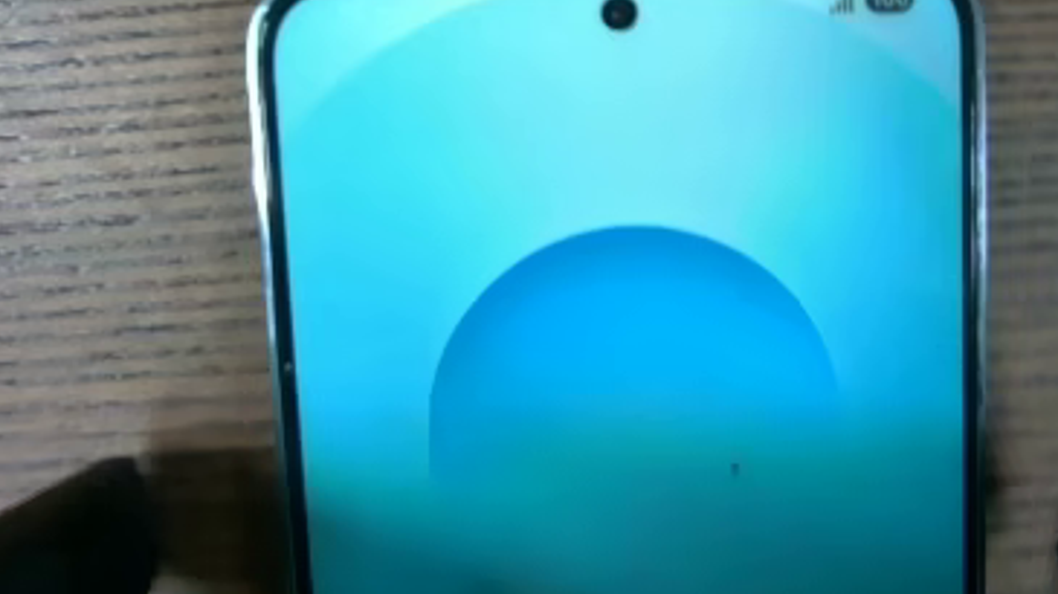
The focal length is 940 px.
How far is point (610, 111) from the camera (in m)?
0.097
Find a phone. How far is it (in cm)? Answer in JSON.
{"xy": [618, 163], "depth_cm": 9.8}
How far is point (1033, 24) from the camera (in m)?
0.107
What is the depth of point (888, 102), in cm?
9.8
